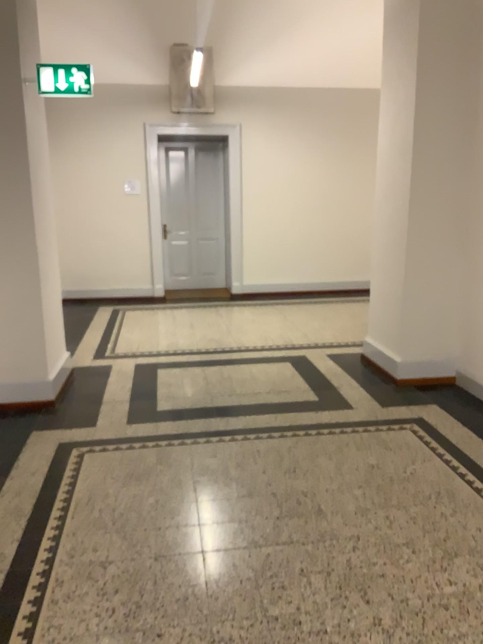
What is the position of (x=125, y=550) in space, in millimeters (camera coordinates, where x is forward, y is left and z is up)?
(2322, 492, -1013)

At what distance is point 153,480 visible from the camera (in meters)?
2.89

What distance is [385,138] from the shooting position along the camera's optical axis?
4.36 metres

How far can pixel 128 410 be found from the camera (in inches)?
151

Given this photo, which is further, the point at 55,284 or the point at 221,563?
the point at 55,284

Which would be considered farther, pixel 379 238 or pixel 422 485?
pixel 379 238

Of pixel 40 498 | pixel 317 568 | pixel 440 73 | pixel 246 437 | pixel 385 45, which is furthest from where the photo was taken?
pixel 385 45

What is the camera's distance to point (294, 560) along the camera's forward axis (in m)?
2.25

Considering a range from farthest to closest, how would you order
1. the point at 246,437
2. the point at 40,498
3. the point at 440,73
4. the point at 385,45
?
the point at 385,45
the point at 440,73
the point at 246,437
the point at 40,498

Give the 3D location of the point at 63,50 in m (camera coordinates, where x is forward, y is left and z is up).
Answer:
(4.40, 1.44, 2.15)

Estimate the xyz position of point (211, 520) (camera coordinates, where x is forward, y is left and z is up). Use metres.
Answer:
(2.53, 0.14, -0.96)

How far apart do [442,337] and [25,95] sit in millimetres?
3514

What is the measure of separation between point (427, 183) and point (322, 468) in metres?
2.29

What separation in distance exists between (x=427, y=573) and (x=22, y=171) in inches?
131

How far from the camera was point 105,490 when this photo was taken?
2787 mm

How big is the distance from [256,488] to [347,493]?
0.46 metres

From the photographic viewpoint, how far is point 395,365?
4.34m

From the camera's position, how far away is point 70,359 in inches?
180

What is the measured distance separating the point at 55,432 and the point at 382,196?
9.99 ft

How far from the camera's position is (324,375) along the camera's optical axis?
4.55 metres

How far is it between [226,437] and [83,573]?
4.49 ft

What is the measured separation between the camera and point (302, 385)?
14.1 ft
